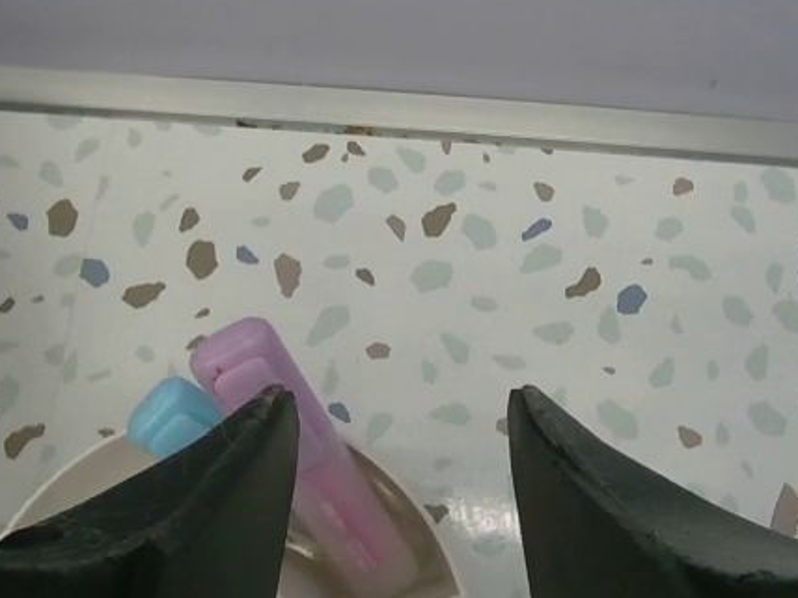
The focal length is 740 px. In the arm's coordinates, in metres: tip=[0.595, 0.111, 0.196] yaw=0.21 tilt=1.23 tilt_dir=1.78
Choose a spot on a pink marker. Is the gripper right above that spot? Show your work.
Pink marker: pixel (245, 358)
Spot straight below the gripper: (406, 496)
Error right in the image ~ -0.041 m
Error up in the image ~ 0.021 m
Image right, in the arm's axes = (cos(yaw), sin(yaw)) = (cos(0.21), sin(0.21)) = (0.978, 0.208)
Image up, in the arm's axes = (-sin(yaw), cos(yaw)) = (-0.208, 0.978)
Move = error right * image right + error up * image up = -0.041 * (0.978, 0.208) + 0.021 * (-0.208, 0.978) = (-0.044, 0.012) m
Target = tip + move = (0.595, 0.111) + (-0.044, 0.012) = (0.551, 0.123) m
Distance to move = sqrt((-0.044)**2 + 0.012**2) = 0.046 m
Lined up (within 0.02 m)? 0.046 >= 0.02, so no
